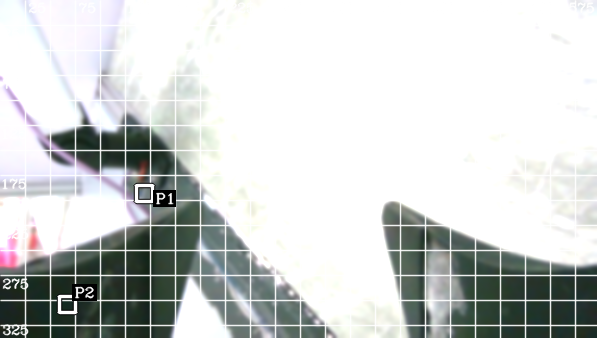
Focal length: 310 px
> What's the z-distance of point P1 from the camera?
536 millimetres.
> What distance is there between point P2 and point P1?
523 millimetres.
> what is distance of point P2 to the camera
65 millimetres.
